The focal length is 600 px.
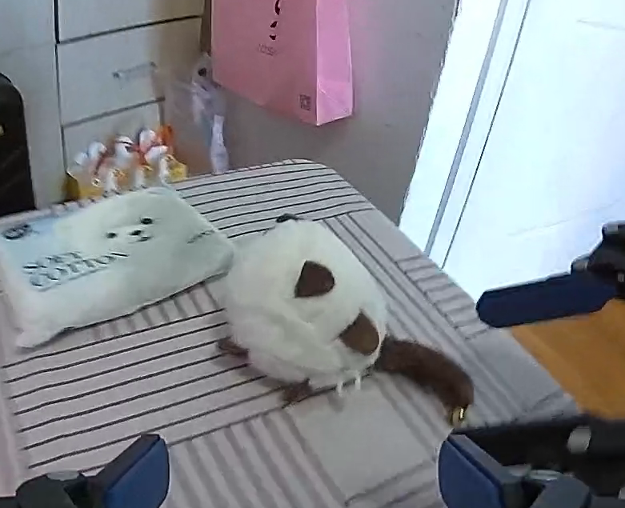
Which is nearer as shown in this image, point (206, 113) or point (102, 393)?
point (102, 393)

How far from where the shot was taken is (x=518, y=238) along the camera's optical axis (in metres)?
1.205

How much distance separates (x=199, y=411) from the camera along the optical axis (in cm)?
27.7

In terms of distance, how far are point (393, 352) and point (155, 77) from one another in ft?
3.581

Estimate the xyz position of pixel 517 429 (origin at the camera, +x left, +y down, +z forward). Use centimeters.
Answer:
(-6.5, 5.4, 17.5)

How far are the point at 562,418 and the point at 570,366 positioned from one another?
1.259 meters

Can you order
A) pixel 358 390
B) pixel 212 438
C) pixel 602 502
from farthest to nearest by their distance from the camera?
pixel 358 390
pixel 212 438
pixel 602 502

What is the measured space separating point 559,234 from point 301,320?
1187mm

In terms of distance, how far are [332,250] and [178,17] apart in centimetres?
107.6

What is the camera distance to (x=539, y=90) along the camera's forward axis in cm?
94.1

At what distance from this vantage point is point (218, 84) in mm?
1205

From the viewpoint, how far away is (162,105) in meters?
1.282

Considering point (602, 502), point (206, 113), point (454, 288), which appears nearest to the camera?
point (602, 502)

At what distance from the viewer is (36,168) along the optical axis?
1.152m

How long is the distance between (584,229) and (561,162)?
1.050 ft

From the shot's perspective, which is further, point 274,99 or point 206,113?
point 206,113

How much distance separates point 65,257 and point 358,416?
7.17 inches

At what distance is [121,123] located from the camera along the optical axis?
1.244 m

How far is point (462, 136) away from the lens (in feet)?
2.984

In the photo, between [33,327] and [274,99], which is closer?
[33,327]

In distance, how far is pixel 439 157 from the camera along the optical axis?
0.914m

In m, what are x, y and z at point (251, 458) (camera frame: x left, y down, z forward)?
(0.028, 0.093, 0.262)

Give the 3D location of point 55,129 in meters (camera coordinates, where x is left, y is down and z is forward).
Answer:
(0.526, -0.266, 1.137)
